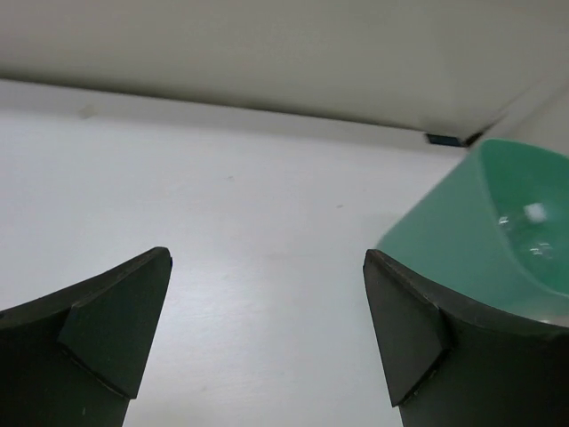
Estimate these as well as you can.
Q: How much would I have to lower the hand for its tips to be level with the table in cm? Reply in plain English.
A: The tips are 36.6cm up.
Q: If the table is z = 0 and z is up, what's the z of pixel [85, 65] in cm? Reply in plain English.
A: It's 6.3cm up.
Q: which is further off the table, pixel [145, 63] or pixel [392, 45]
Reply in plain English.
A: It's pixel [392, 45].
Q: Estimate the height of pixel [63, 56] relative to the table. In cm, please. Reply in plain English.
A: It's 7.5cm up.
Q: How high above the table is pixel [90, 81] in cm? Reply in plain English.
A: It's 3.3cm up.
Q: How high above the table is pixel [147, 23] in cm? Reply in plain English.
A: It's 15.5cm up.
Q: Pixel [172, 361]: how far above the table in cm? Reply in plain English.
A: It's 0.0cm up.
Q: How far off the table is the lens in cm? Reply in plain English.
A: It's 50.0cm up.
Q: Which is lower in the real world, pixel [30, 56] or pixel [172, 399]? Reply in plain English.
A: It's pixel [172, 399].
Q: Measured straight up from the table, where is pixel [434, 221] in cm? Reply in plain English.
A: Its height is 18.1cm.
